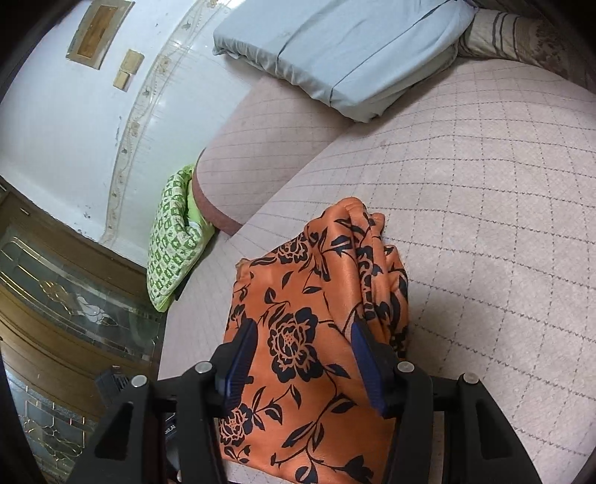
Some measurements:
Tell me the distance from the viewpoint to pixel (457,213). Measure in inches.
6.7 inches.
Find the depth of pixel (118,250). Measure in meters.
1.121 meters.
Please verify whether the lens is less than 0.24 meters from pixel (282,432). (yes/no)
Yes.
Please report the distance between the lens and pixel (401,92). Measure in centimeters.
27.7 centimeters.
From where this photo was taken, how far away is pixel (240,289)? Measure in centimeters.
33.2 centimeters.
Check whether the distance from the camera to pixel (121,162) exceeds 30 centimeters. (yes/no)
Yes.
